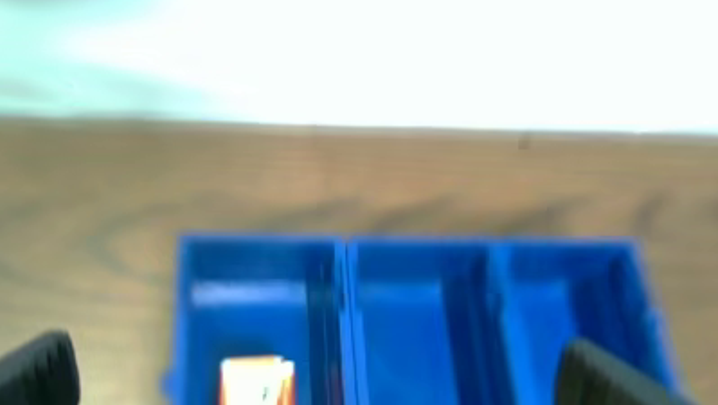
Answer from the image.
[request] What's the depth to the tray @ <425, 303>? Tell me briefly.
[reply] Estimated at 0.441 metres.
[request] Which is at less depth: the point at <375, 168> or the point at <81, 94>? Tell me briefly.
[reply] The nearer one is the point at <81, 94>.
[request] Work out how far the point at <141, 112> is from the point at <501, 26>. Tell me briefly.
[reply] Best guess: 0.270 metres.
[request] Which of the two, the point at <2, 83> or the point at <484, 225>, is further from the camera? Tell me briefly.
[reply] The more distant is the point at <484, 225>.
